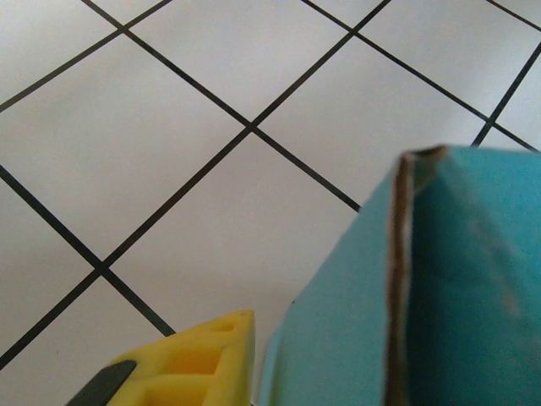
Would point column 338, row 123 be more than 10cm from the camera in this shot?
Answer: Yep.
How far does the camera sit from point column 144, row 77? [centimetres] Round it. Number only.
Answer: 18
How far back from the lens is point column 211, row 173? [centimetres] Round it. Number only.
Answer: 17
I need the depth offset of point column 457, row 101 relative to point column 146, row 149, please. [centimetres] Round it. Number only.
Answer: 3
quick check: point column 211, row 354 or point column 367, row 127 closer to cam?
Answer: point column 211, row 354
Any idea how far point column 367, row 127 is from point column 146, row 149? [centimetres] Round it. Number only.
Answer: 12
